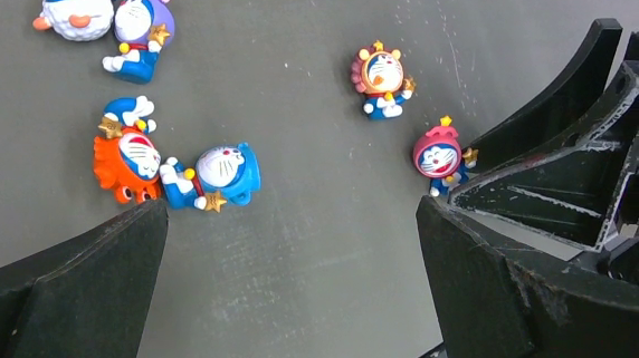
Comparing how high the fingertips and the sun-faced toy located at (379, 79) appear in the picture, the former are lower.
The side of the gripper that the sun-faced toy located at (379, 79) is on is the right.
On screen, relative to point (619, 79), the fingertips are lower.
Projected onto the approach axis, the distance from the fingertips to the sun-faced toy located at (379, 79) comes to 125 mm.
